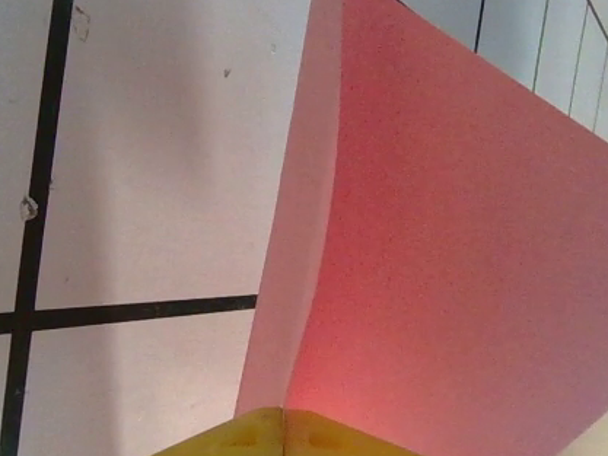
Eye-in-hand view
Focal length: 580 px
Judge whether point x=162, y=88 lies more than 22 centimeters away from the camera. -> no
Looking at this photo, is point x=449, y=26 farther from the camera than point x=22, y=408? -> yes
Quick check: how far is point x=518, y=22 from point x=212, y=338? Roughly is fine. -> approx. 25 centimeters
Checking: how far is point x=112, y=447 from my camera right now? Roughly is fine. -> approx. 12 centimeters
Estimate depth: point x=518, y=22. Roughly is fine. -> approx. 30 centimeters
